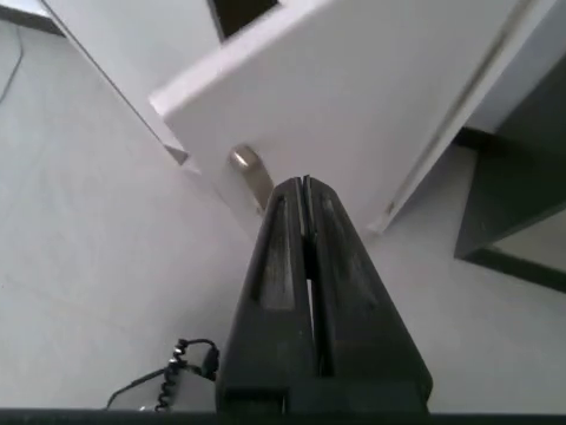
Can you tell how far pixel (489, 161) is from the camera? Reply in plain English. Maybe 89.0 centimetres.
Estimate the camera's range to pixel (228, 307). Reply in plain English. 88.8 centimetres, roughly.
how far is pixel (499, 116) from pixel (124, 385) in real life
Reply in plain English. Estimated: 107.4 centimetres.
